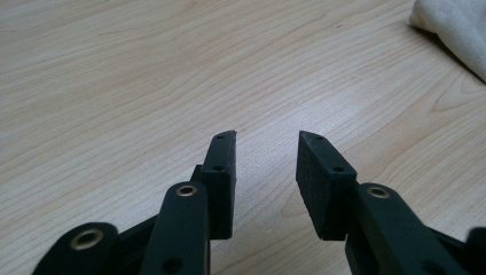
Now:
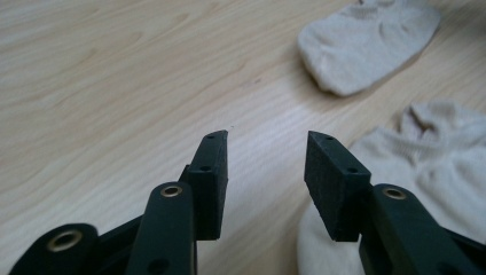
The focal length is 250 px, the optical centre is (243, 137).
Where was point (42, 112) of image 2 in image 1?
[162, 44]
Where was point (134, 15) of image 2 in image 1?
out of view
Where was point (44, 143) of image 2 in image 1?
[167, 65]
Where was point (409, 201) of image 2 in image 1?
on the gripper
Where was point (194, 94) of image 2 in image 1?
[284, 34]
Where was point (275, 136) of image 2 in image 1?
[359, 66]
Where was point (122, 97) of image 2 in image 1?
[223, 35]
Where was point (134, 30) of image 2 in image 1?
out of view
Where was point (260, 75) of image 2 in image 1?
[340, 21]
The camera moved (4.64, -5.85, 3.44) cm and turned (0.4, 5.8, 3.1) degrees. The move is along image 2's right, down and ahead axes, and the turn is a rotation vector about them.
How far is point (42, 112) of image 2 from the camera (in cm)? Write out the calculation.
In image 1: (162, 44)
Lens distortion: small
With the camera's turn undone = (162, 44) rotated by (-0.4, -5.8, -3.1) degrees = (128, 48)
Shift in x = 128 - 42 = 86 px
Pixels from centre = 128 - 243 = -115 px
Depth = (focal length * move right - pixels from centre * move ahead) / shift = (250 * 4.64 - (-115) * 3.44) / 86 = (1160 - (-395.6)) / 86 = 1555.6 / 86 = 18.1 cm
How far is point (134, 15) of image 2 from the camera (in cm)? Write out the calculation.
In image 1: out of view, so can't triangulate
Estimated depth: about 24.7 cm
